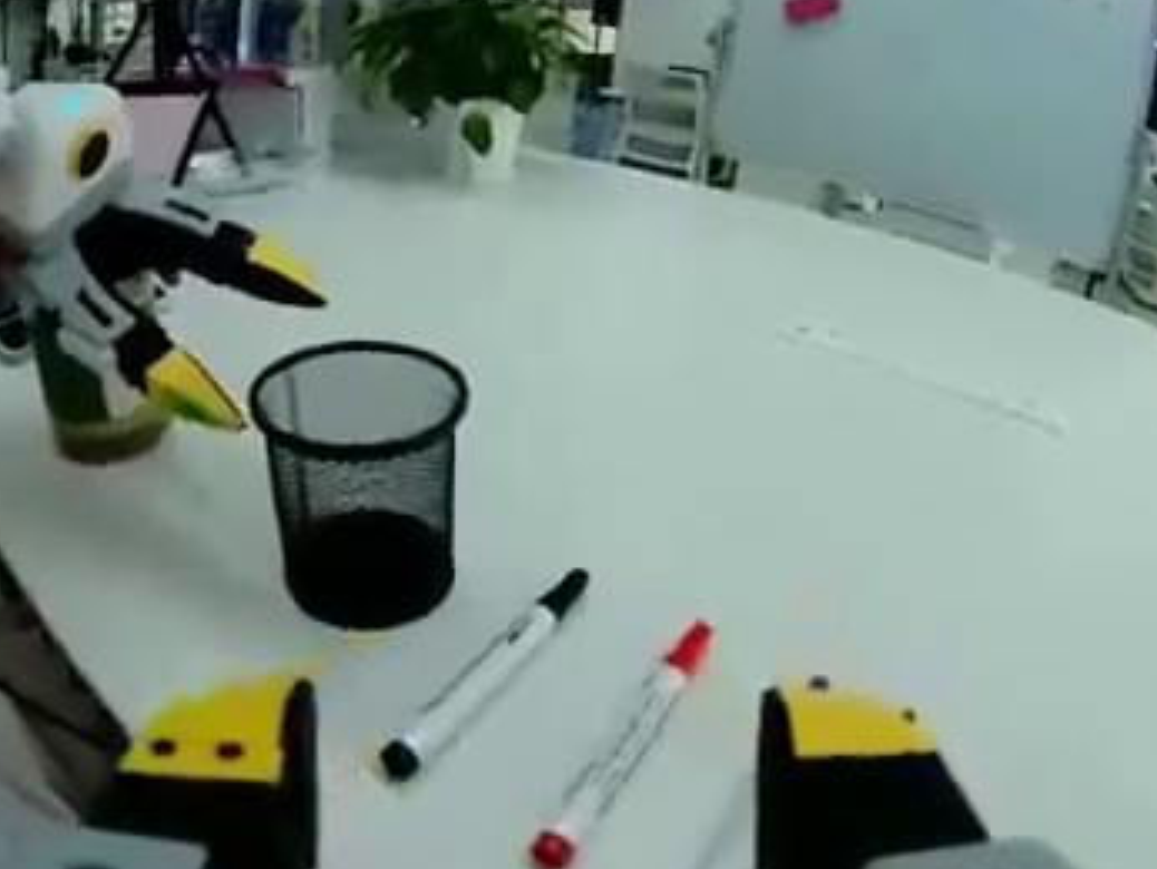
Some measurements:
Looking through the camera, the potted plant at <453, 58> is about 96.6 cm away.
As for the pen holder at <359, 482> and the whiteboard at <934, 81>, the farther away is the whiteboard.
Ranking the black marker at <483, 670> and the blue marker at <703, 863> by depth, the farther comes out as the black marker.
